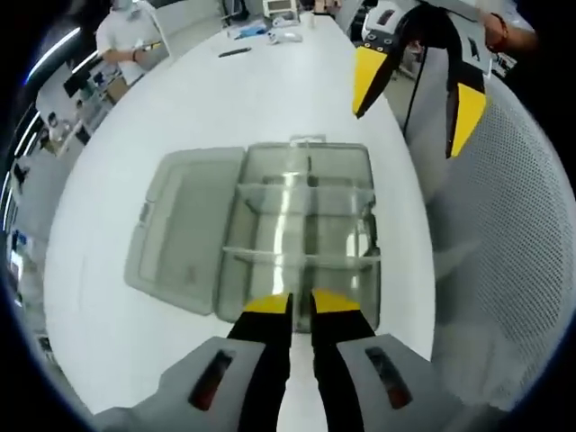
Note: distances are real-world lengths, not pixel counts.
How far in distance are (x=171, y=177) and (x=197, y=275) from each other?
124 millimetres

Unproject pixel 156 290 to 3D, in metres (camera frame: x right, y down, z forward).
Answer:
(-0.130, 0.074, 0.131)

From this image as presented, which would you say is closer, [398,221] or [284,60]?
[398,221]

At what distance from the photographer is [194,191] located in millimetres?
180

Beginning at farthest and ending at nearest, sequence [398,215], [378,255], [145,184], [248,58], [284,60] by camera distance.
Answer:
[248,58], [284,60], [145,184], [398,215], [378,255]

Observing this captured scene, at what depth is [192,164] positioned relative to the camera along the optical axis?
0.632ft

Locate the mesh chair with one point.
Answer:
(513, 252)

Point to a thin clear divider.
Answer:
[292, 216]

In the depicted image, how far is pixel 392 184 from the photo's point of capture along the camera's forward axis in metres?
0.203

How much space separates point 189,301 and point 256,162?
146 millimetres

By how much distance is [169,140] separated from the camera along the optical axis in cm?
27.8

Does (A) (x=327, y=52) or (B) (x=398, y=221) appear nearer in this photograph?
(B) (x=398, y=221)

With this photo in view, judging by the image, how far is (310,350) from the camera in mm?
138

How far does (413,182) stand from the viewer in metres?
0.203

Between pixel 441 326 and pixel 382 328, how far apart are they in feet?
0.277

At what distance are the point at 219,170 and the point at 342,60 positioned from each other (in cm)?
42.8

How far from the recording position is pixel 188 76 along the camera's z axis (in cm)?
43.1

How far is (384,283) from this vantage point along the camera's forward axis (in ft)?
0.521

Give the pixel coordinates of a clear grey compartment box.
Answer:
(346, 193)

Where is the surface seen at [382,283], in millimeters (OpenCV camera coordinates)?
(82, 69, 159)
